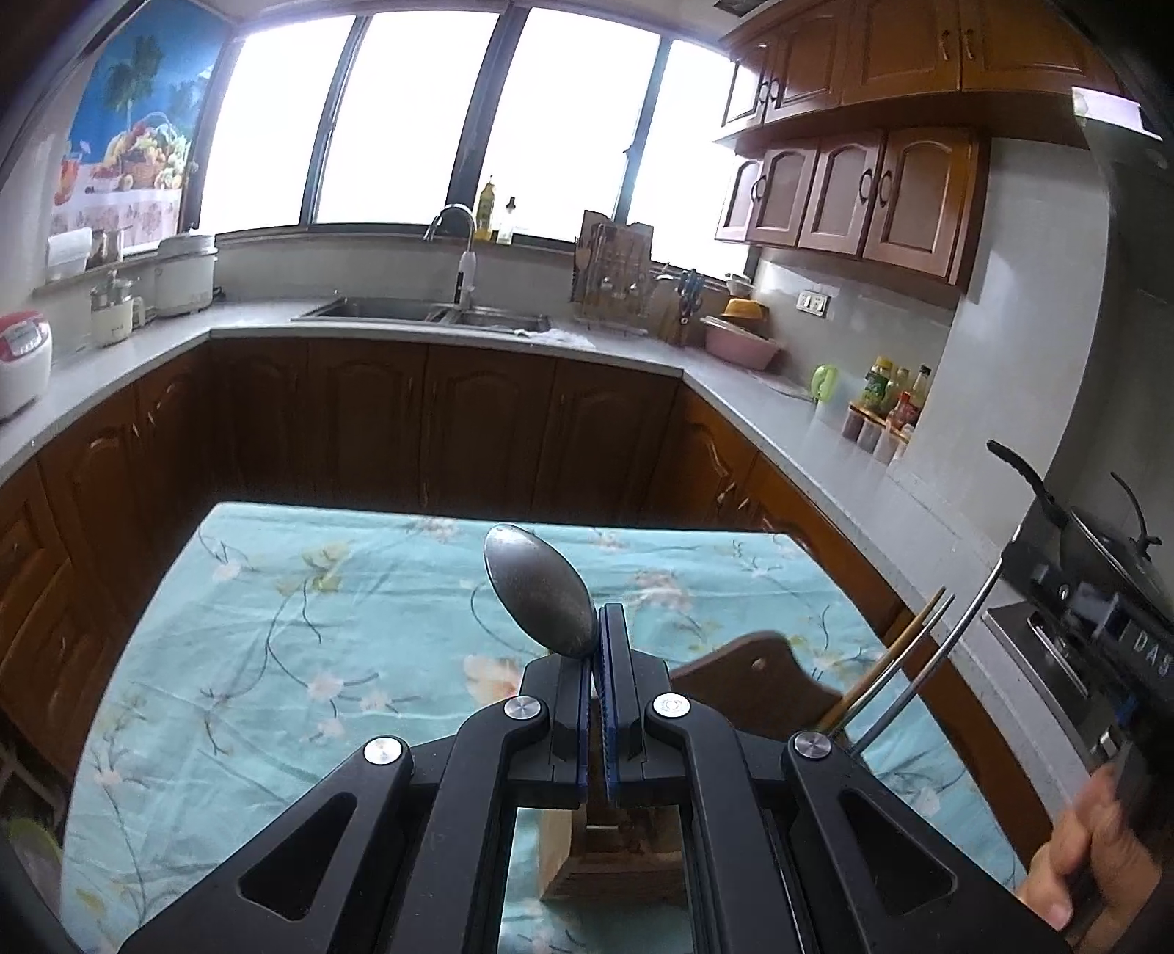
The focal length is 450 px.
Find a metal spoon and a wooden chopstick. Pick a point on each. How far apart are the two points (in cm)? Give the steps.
Metal spoon: at (540, 588), depth ≈ 9.4 cm
Wooden chopstick: at (910, 630), depth ≈ 18.0 cm
Difference in the image plane ≈ 17.7 cm
Depth difference = 18.0 - 9.4 = 8.6 cm
Distance = √(difference in the image plane² + depth difference²) = √(17.7² + 8.6²) = 19.7 cm
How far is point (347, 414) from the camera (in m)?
1.13
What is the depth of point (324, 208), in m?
1.34
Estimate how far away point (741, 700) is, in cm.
18.1
